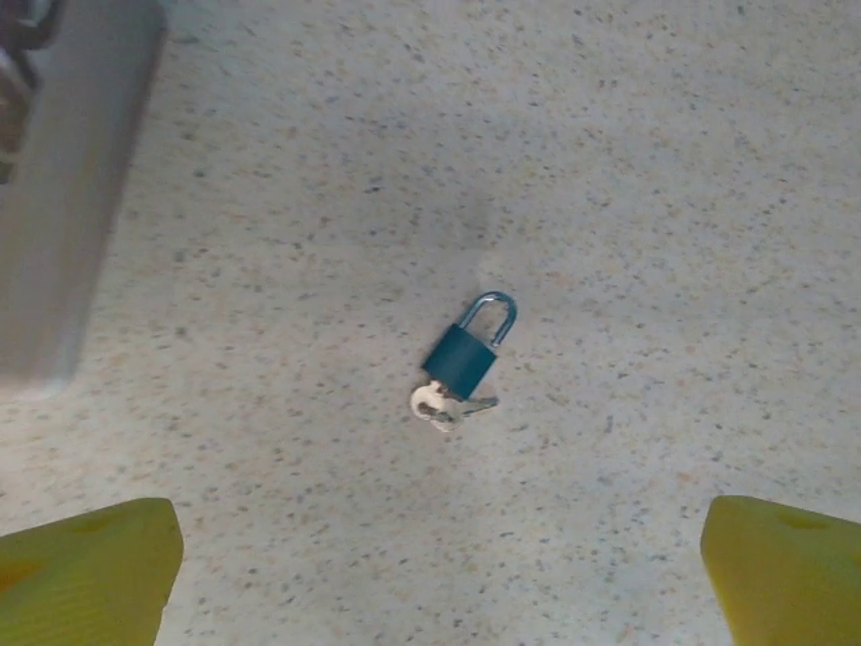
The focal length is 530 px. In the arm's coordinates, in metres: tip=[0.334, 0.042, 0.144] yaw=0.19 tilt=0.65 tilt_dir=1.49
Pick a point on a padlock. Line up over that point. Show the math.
Padlock: pixel (471, 353)
Where the gripper would land: (376, 460)
Offset right in the picture ≈ 0.039 m
Offset up in the picture ≈ 0.045 m
Picture right, in the arm's axes = (cos(yaw), sin(yaw)) = (cos(0.19), sin(0.19)) = (0.982, 0.189)
Picture up, in the arm's axes = (-sin(yaw), cos(yaw)) = (-0.189, 0.982)
Move = offset right × picture right + offset up × picture up = 0.039 × (0.982, 0.189) + 0.045 × (-0.189, 0.982) = (0.030, 0.052) m
Goal = tip + move = (0.334, 0.042) + (0.030, 0.052) = (0.364, 0.094) m
Distance to move = √(0.030² + 0.052²) = 0.060 m
Lined up already (within 0.02 m)? 0.060 ≥ 0.02, so no
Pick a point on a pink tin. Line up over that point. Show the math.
Pink tin: pixel (67, 202)
Where the gripper would land: (376, 460)
Offset right in the picture ≈ -0.108 m
Offset up in the picture ≈ 0.090 m
Picture right, in the arm's axes = (cos(yaw), sin(yaw)) = (cos(0.19), sin(0.19)) = (0.982, 0.189)
Picture up, in the arm's axes = (-sin(yaw), cos(yaw)) = (-0.189, 0.982)
Move = offset right × picture right + offset up × picture up = -0.108 × (0.982, 0.189) + 0.090 × (-0.189, 0.982) = (-0.123, 0.068) m
Goal = tip + move = (0.334, 0.042) + (-0.123, 0.068) = (0.211, 0.110) m
Distance to move = √((-0.123)² + 0.068²) = 0.141 m
Lined up already (within 0.02 m)? 0.141 ≥ 0.02, so no
